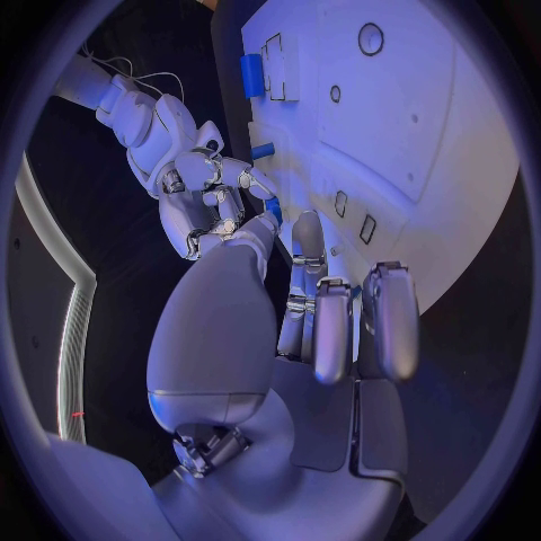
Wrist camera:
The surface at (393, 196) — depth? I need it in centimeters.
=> Roughly 8.8 cm from the viewpoint.
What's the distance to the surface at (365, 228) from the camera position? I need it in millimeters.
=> That's 121 mm.
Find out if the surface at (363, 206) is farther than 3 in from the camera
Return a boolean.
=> True
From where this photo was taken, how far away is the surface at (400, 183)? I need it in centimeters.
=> It's 7.5 cm away.
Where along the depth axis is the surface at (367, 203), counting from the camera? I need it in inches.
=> Maybe 4.3 in.
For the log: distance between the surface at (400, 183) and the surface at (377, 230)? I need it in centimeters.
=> Close to 4.1 cm.
